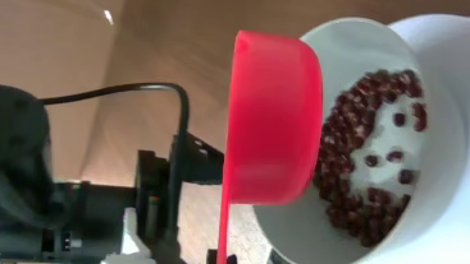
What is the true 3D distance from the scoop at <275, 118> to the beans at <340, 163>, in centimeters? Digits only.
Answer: 12.8
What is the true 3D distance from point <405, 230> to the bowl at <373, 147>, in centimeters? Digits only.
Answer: 6.0
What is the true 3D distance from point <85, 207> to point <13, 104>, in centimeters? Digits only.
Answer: 8.3
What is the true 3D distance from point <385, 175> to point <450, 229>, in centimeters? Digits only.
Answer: 4.2
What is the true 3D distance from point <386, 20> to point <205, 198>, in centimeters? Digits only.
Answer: 26.5
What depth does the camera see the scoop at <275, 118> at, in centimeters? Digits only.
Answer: 12.1
